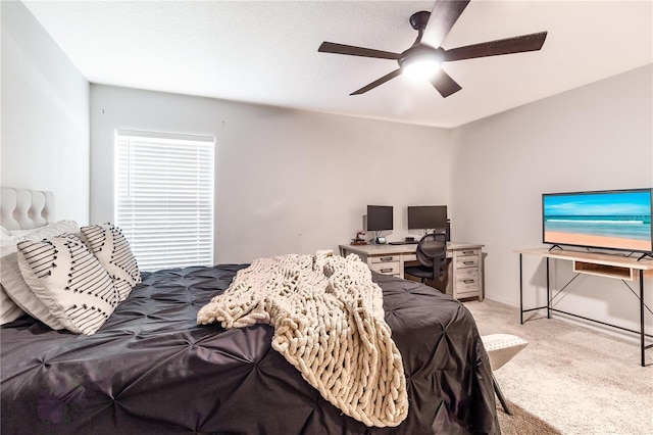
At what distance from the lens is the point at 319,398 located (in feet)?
3.57

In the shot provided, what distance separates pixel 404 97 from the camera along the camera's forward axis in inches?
134

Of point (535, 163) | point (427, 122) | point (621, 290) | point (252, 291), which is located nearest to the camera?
point (252, 291)

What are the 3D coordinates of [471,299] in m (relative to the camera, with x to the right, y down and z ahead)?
(1.99, 1.12, 4.12)

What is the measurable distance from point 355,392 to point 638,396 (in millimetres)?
2134

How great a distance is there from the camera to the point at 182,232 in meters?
3.34

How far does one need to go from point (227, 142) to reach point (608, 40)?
351 centimetres

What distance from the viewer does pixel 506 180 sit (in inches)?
154

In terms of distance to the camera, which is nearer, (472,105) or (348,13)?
(348,13)

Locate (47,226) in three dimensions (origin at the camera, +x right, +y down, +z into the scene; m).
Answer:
(-1.62, 0.05, 1.75)

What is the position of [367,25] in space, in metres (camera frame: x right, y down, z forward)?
(0.28, -1.32, 2.06)

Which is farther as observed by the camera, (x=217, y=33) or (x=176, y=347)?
(x=217, y=33)

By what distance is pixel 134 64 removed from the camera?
2.60m

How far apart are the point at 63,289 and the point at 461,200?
462cm

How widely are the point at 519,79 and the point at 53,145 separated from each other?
4.01 m

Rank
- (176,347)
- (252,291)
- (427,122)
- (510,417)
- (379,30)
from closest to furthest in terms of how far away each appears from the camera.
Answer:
(176,347) < (252,291) < (510,417) < (379,30) < (427,122)

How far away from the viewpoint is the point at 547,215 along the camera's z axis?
3.32m

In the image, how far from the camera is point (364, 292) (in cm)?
142

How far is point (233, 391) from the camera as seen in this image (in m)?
1.02

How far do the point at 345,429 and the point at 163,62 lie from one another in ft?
9.63

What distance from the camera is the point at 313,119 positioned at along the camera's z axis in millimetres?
3895

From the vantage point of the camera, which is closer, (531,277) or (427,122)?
(531,277)

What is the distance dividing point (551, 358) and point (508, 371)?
49 cm
